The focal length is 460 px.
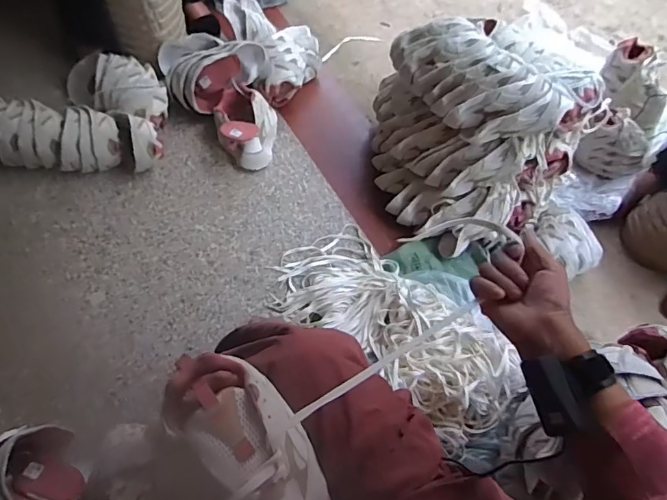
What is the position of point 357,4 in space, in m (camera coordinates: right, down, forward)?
(0.082, -0.880, 1.728)

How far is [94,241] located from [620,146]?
1.45 m

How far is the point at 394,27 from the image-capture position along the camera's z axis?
1.67 meters

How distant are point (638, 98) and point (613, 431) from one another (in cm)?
135.8

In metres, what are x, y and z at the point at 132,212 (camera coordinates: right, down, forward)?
(-0.498, -0.092, 1.119)

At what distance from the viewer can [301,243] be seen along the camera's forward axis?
1.13 metres

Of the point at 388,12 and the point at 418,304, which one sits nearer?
the point at 418,304

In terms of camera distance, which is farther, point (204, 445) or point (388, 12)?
point (388, 12)

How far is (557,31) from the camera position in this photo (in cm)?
187.2

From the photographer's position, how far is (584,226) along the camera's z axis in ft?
3.78

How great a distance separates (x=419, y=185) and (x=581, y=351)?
0.72 metres

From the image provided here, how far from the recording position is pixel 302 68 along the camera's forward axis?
130.6 cm

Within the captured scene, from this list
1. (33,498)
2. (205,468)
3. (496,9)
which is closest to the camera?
(205,468)

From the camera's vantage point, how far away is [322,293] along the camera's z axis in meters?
1.01

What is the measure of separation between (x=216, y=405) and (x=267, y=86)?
1008 mm

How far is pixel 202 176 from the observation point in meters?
1.20

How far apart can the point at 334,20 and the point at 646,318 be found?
4.161 feet

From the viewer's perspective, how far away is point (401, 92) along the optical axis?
1.15 metres

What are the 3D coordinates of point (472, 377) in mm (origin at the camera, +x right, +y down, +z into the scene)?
(272, 252, 927)

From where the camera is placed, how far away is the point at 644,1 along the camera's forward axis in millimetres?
2132

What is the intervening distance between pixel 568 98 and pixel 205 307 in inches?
33.58

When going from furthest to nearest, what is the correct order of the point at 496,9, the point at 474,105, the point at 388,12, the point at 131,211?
1. the point at 496,9
2. the point at 388,12
3. the point at 131,211
4. the point at 474,105

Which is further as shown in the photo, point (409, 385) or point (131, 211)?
point (131, 211)
